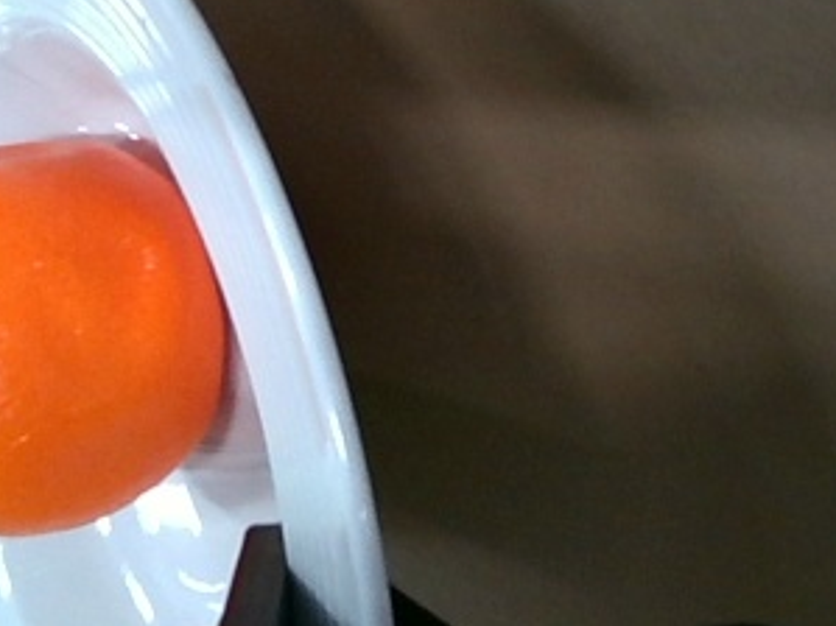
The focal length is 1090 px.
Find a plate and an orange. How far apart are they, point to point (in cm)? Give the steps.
Plate: at (43, 23), depth ≈ 17.5 cm
Orange: at (37, 303), depth ≈ 16.3 cm
Gap across the image ≈ 4.4 cm
Depth gap = 17.5 − 16.3 = 1.2 cm
Straight-line distance = √(gap across the image² + depth gap²) = √(4.4² + 1.2²) = 4.6 cm
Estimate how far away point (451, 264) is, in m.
0.175
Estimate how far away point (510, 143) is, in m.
0.160
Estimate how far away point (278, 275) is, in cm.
12.9
